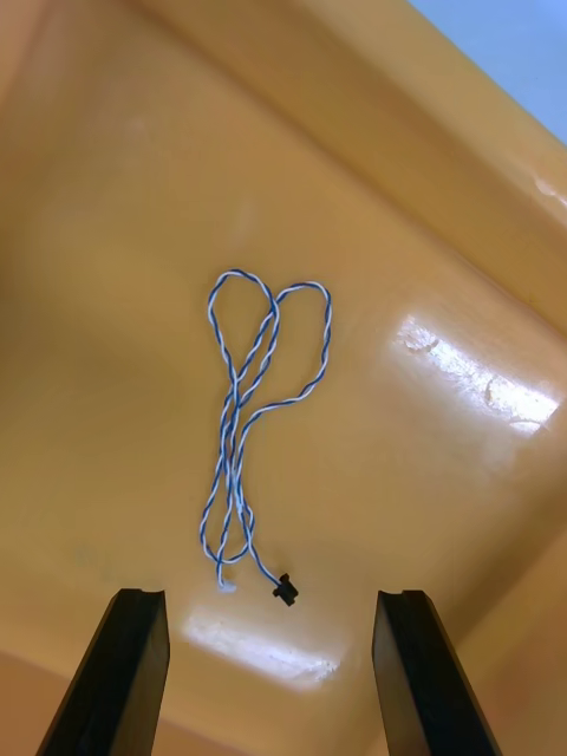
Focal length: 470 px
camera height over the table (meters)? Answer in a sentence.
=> The lens's height over the table is 0.190 m.
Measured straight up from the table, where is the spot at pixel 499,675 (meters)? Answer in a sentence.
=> Measured up from the table, the spot at pixel 499,675 is at 0.022 m.
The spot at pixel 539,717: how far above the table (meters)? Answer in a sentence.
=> The spot at pixel 539,717 is 0.041 m above the table.
